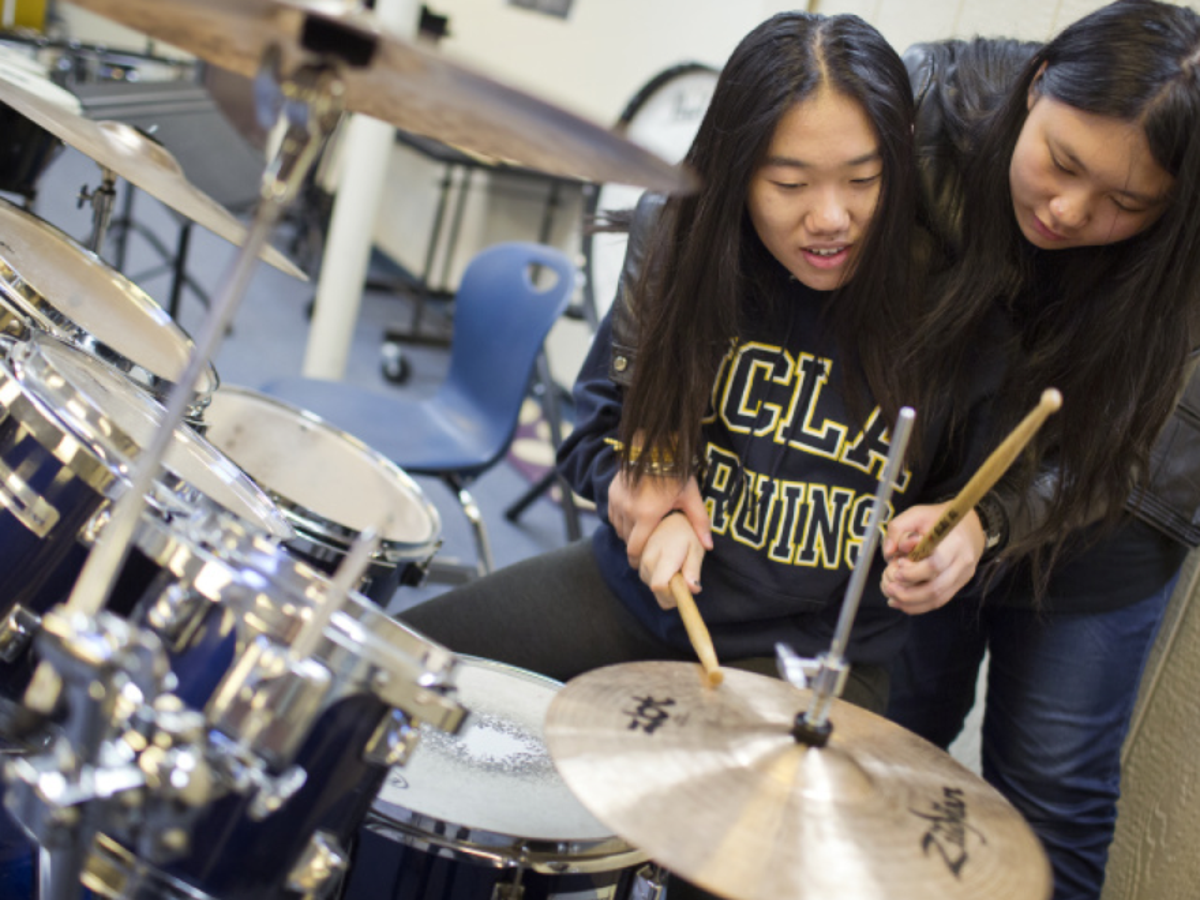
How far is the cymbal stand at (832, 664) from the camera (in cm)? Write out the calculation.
Opposite edges: (903, 408), (813, 746)
True span ≈ 29.3 cm
Span in the image = √((903 - 813)² + (746 - 408)²) = 350 px
Focal length ≈ 1210 px
Distance from the camera = focal length × true span / span in the image = 1210 × 29.3 / 350 = 101.3 cm
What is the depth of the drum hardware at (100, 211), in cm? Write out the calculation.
Opposite edges: (106, 168), (88, 247)
True span ≈ 13.8 cm
Span in the image = √((106 - 88)² + (247 - 168)²) = 81 px
Distance from the camera = focal length × true span / span in the image = 1210 × 13.8 / 81 = 206.1 cm
